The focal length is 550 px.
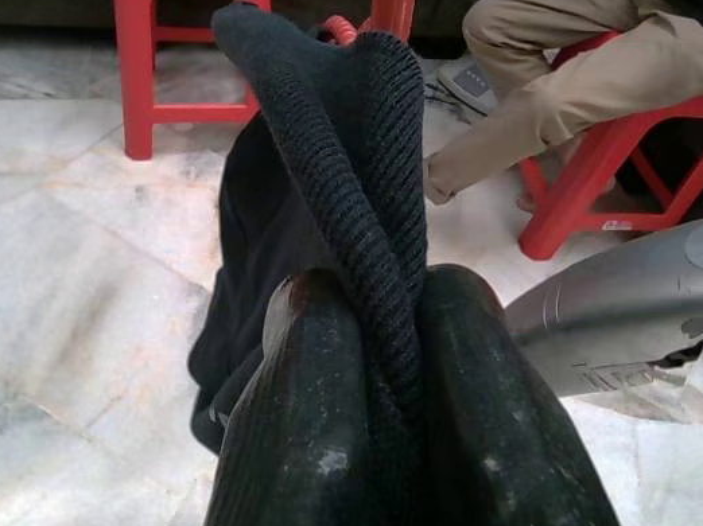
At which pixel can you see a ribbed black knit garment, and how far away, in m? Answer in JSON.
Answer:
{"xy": [338, 147], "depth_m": 0.079}

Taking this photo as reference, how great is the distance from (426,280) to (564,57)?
44.20 inches

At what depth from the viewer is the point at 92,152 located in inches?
43.67

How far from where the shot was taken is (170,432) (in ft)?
2.71

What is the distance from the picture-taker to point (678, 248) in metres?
0.35

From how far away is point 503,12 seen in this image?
0.98 meters

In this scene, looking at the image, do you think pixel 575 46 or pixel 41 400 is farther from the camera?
pixel 575 46

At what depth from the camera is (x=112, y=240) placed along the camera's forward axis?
1.00 meters

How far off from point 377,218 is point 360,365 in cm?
2.3

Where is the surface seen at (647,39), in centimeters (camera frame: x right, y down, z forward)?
(46.0, -34.8, 84.4)

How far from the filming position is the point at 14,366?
2.749ft

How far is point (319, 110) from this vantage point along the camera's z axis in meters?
0.08

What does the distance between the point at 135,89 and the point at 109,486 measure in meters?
0.71

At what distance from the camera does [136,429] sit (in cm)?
82.0

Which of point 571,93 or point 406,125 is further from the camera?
point 571,93

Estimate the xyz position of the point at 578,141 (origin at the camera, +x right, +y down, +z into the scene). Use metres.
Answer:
(0.431, -0.231, 1.037)

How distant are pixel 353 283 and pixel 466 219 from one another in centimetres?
119.0

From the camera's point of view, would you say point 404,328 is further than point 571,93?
No
